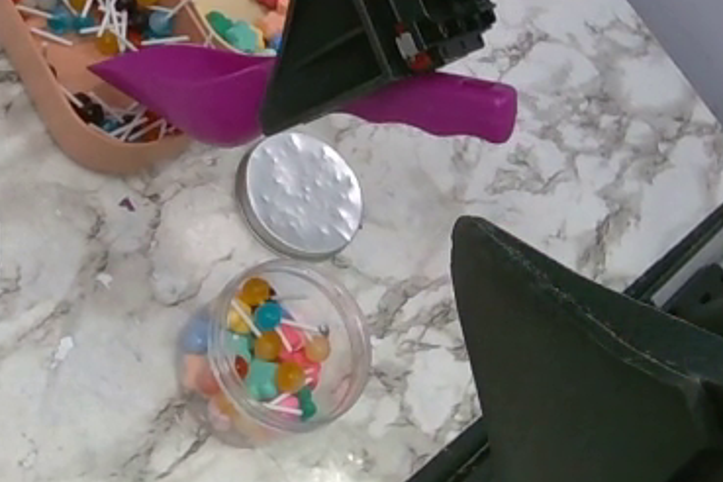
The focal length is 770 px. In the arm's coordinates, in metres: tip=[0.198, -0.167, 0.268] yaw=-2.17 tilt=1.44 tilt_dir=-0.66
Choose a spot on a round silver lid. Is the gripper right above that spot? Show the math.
Round silver lid: pixel (300, 196)
Where the gripper would land: (11, 449)
Error right in the picture ≈ 0.147 m
Error up in the picture ≈ 0.156 m
Picture right, in the arm's axes = (cos(yaw), sin(yaw)) = (cos(-2.17), sin(-2.17)) = (-0.564, -0.826)
Picture up, in the arm's axes = (-sin(yaw), cos(yaw)) = (0.826, -0.564)
Move = error right · picture right + error up · picture up = 0.147 · (-0.564, -0.826) + 0.156 · (0.826, -0.564) = (0.046, -0.209) m
New position = tip + move = (0.198, -0.167) + (0.046, -0.209) = (0.244, -0.376) m
Length of the move = √(0.046² + (-0.209)²) = 0.214 m
Lined up (within 0.02 m)? 0.214 ≥ 0.02, so no
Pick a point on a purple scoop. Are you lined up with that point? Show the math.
Purple scoop: pixel (204, 89)
Where the gripper would land: (11, 449)
Error right in the picture ≈ 0.051 m
Error up in the picture ≈ 0.152 m
Picture right, in the arm's axes = (cos(yaw), sin(yaw)) = (cos(-2.17), sin(-2.17)) = (-0.564, -0.826)
Picture up, in the arm's axes = (-sin(yaw), cos(yaw)) = (0.826, -0.564)
Move = error right · picture right + error up · picture up = 0.051 · (-0.564, -0.826) + 0.152 · (0.826, -0.564) = (0.097, -0.128) m
New position = tip + move = (0.198, -0.167) + (0.097, -0.128) = (0.295, -0.295) m
Length of the move = √(0.097² + (-0.128)²) = 0.161 m
Lined up (within 0.02 m)? 0.161 ≥ 0.02, so no
